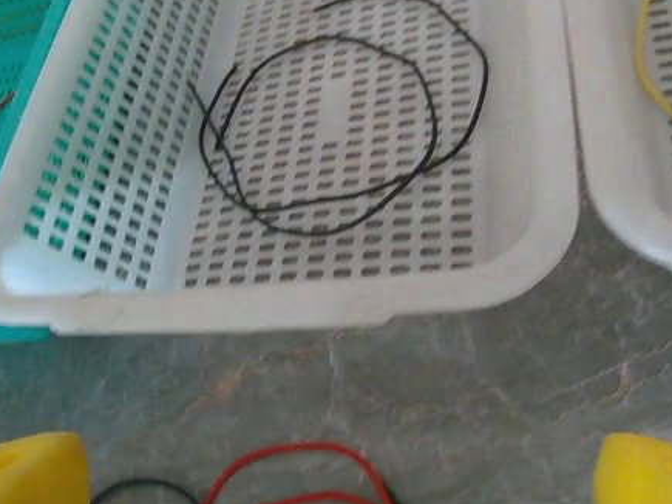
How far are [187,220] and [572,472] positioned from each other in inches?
9.98

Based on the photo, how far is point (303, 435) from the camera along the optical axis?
11.79 inches

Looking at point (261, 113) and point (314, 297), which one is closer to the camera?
point (314, 297)

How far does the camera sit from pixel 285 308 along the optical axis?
21.1cm

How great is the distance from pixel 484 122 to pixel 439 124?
0.087 feet

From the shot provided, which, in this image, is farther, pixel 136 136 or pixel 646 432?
pixel 136 136

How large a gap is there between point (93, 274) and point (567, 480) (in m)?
0.250

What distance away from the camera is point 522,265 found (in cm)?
18.9

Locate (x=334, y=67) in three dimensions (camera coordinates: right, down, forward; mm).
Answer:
(-1, -122, 394)

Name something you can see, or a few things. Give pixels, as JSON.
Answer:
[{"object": "yellow cable", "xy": [643, 62]}]

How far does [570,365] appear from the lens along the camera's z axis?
0.272 m

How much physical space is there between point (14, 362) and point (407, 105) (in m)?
0.293

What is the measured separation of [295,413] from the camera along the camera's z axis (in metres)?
0.305

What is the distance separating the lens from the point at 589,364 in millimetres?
269

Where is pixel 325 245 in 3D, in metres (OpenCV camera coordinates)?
(-0.006, -0.004, 0.340)

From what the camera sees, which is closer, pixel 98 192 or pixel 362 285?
pixel 362 285

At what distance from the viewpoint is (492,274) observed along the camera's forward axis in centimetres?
19.0

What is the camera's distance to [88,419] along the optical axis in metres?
0.346
